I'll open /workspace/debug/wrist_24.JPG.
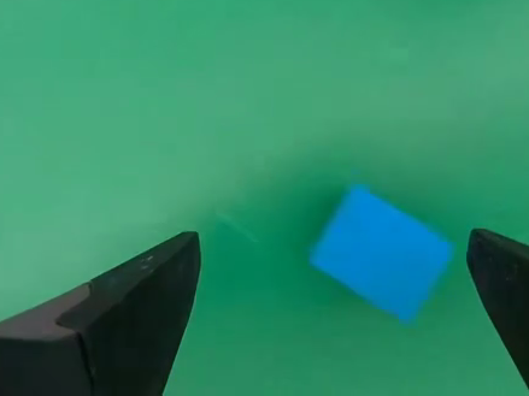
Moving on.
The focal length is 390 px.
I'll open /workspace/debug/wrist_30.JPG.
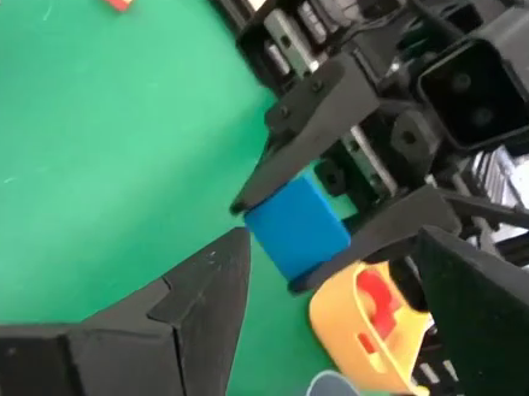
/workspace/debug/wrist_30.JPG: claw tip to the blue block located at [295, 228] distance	4.0 centimetres
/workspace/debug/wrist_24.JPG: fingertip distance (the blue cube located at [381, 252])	1.4 centimetres
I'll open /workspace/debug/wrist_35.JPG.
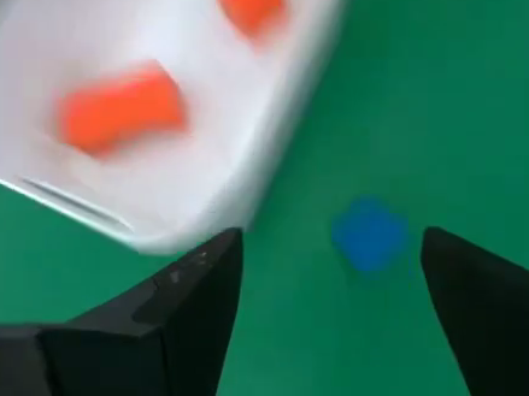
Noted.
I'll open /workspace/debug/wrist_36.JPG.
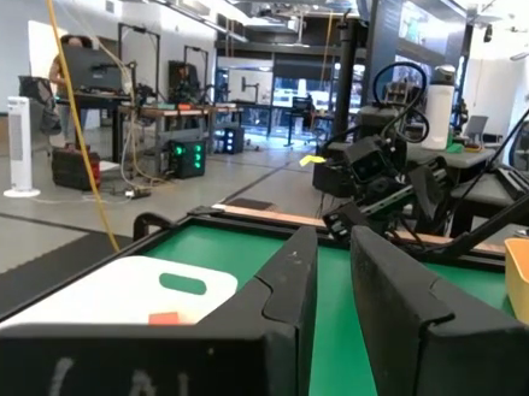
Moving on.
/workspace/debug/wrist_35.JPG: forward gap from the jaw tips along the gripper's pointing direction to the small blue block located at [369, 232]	10.1 centimetres
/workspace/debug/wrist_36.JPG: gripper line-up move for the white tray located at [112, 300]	20.0 centimetres to the left, then 19.5 centimetres down
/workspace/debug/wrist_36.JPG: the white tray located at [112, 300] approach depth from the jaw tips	23.8 centimetres
